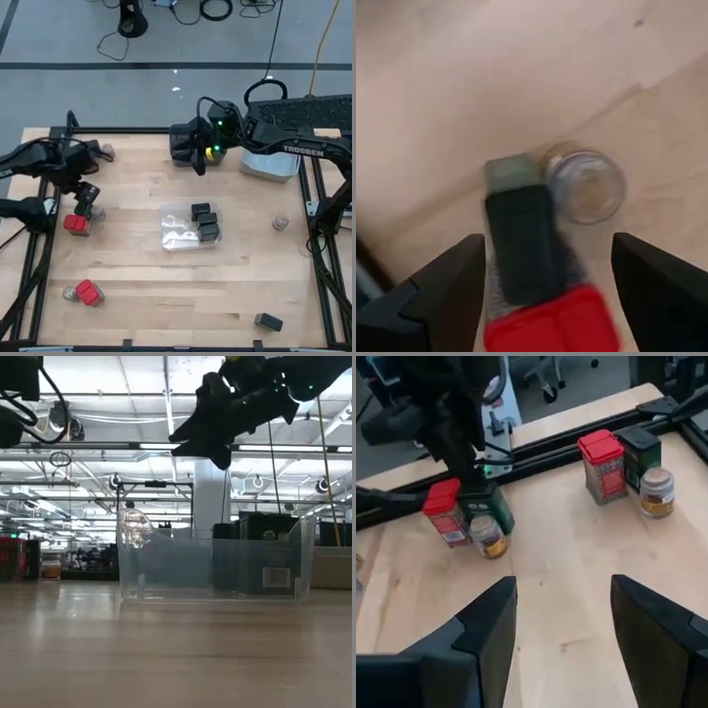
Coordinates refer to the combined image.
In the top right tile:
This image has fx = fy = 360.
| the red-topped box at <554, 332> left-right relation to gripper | Right. |
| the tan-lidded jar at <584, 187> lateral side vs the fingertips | Right. |
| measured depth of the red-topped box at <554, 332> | 173 millimeters. |
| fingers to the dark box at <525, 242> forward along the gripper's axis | 45 millimeters. |
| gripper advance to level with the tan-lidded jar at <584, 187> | 77 millimeters. |
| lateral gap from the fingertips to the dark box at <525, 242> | Left by 4 millimeters. |
